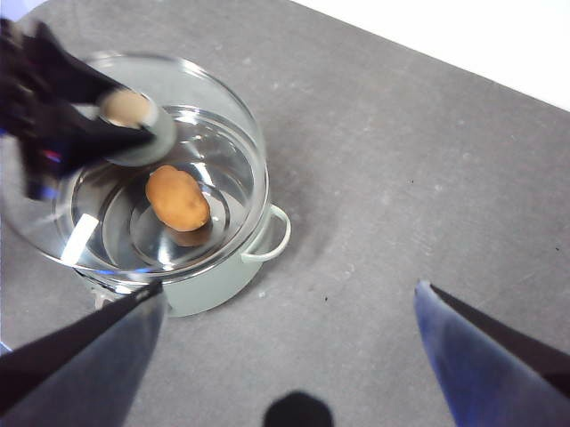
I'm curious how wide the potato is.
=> about 59 mm
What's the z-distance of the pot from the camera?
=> about 467 mm
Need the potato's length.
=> about 88 mm
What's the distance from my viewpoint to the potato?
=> about 480 mm
